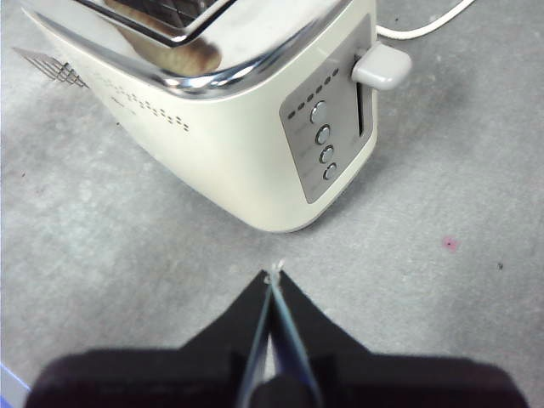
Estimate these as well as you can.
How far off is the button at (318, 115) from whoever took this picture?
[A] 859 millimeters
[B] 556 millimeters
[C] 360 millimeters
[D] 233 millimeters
D
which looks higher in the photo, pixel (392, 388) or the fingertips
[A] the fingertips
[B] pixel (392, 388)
A
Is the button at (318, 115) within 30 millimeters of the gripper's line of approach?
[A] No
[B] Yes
A
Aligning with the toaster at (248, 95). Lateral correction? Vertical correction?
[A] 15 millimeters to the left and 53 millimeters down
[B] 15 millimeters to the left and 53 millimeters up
B
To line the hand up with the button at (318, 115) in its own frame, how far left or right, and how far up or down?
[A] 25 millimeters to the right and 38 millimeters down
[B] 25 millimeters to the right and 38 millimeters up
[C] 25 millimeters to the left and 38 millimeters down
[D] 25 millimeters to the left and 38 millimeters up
B
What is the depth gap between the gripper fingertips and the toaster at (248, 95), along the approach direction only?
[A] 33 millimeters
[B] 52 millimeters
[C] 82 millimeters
C
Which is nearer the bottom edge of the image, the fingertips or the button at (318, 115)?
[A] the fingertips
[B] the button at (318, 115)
A
